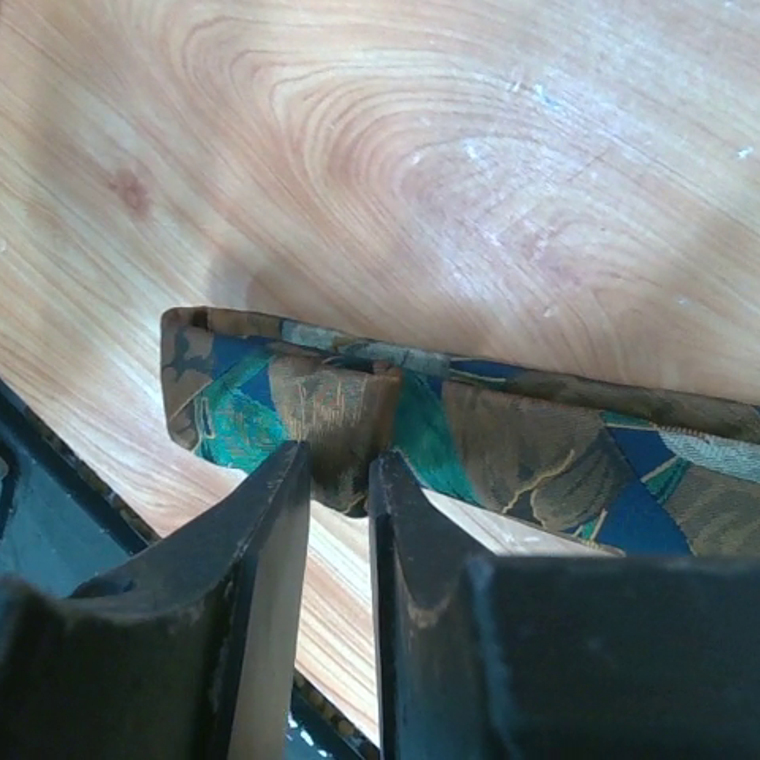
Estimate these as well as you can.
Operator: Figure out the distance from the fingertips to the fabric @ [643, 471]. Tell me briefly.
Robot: Approximately 6.3 cm.
